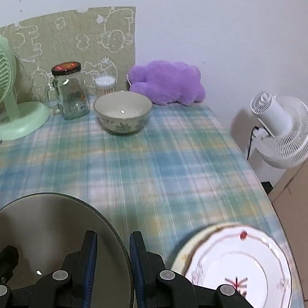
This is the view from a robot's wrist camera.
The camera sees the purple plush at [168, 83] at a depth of 52.6 centimeters.
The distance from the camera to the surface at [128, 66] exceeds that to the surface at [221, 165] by 14.3 centimeters.
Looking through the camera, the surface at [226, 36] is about 54.2 centimeters away.
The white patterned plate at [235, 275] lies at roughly 22.2 centimeters from the camera.
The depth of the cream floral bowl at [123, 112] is 45.5 centimeters.
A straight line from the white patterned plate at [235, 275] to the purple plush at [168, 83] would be 47.4 centimeters long.
